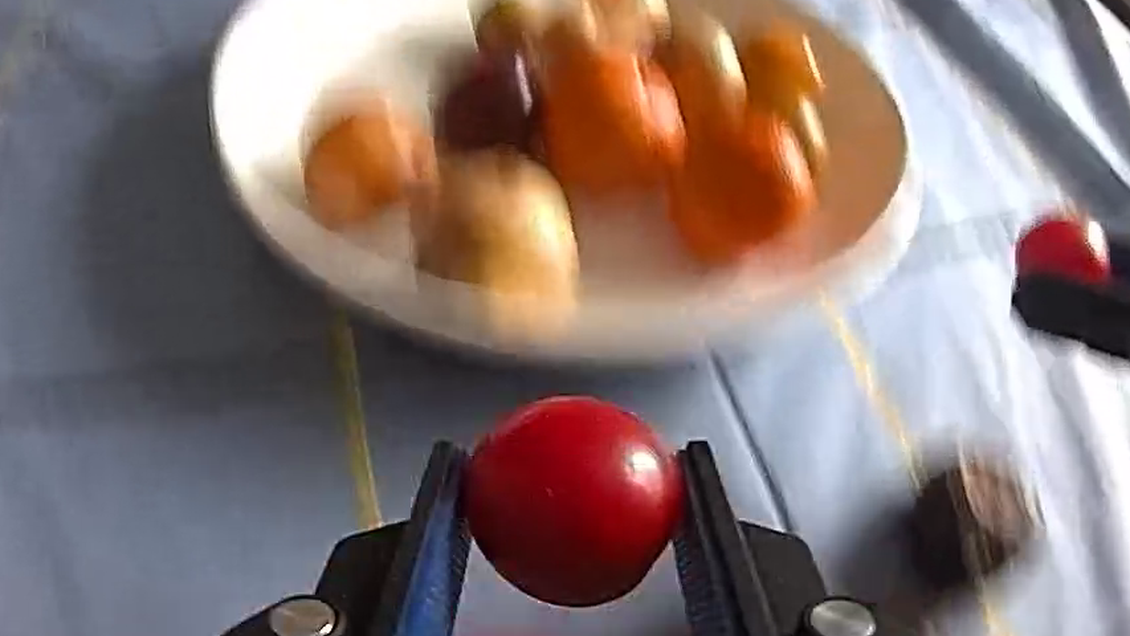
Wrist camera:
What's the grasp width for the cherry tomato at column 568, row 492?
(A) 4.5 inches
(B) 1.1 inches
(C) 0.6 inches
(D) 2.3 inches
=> B
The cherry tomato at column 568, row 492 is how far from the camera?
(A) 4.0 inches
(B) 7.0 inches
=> A
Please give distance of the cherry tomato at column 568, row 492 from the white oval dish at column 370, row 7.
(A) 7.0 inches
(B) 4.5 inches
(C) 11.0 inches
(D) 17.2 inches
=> C
